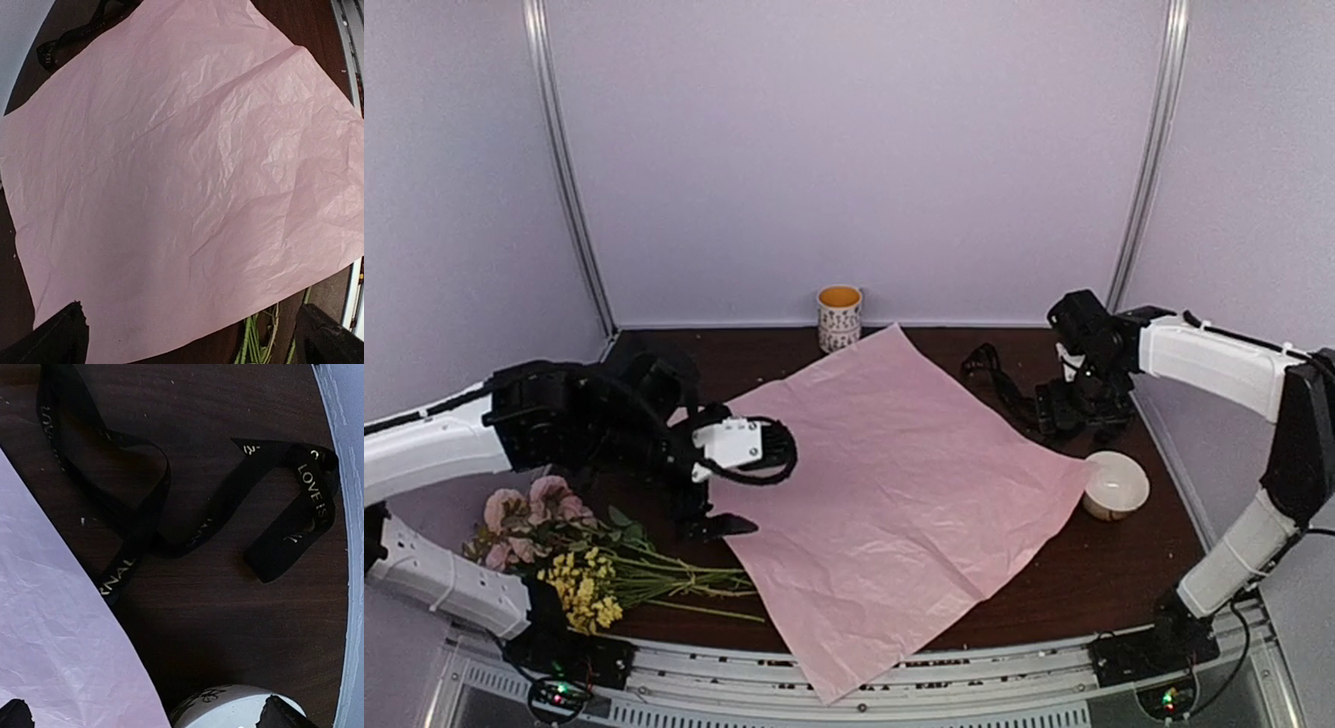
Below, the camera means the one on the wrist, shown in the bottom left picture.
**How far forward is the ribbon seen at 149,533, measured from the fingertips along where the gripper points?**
About 118 millimetres, forward only.

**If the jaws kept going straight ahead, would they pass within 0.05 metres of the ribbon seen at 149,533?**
Yes.

